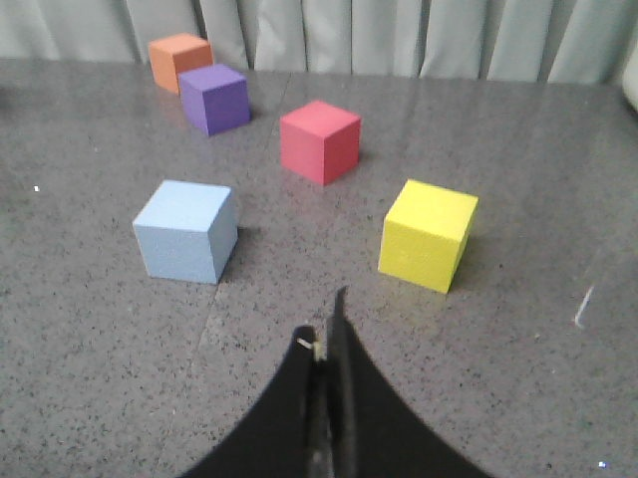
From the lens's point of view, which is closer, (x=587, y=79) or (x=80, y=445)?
(x=80, y=445)

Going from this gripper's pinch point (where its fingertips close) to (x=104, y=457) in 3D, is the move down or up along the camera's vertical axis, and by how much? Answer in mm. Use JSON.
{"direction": "down", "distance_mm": 106}

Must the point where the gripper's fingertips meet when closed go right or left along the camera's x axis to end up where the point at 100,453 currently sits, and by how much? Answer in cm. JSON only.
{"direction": "left", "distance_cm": 13.2}

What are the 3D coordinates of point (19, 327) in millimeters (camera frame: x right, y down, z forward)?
(-221, 74, 370)

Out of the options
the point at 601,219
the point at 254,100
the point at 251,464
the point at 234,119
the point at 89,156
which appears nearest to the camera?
the point at 251,464

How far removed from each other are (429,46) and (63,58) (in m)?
0.565

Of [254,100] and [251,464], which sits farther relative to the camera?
[254,100]

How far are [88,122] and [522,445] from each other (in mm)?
577

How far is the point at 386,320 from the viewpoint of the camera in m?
0.376

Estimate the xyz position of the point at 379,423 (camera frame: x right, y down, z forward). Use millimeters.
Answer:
(9, 29, 74)

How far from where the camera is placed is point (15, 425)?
310mm

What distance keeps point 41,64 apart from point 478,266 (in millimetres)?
714

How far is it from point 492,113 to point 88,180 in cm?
49.6

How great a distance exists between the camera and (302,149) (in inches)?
19.90

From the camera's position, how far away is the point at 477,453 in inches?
11.77

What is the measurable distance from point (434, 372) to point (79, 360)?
0.814 feet

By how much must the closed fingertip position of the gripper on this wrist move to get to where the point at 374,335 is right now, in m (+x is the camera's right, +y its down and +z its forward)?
(0.041, 0.048, 0.249)

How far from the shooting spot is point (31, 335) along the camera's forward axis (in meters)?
0.364

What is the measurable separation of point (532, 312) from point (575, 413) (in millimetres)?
84

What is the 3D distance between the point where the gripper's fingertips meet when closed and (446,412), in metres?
0.236

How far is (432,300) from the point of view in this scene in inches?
15.47

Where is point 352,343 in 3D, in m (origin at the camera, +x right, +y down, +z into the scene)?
(0.008, 0.024, 0.102)

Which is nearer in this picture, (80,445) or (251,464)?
(251,464)

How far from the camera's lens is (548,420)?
31.6cm

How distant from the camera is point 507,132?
0.603 m

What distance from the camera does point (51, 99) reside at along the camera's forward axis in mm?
663

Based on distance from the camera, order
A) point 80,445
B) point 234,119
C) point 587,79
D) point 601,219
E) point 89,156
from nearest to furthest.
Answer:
point 80,445, point 601,219, point 89,156, point 234,119, point 587,79
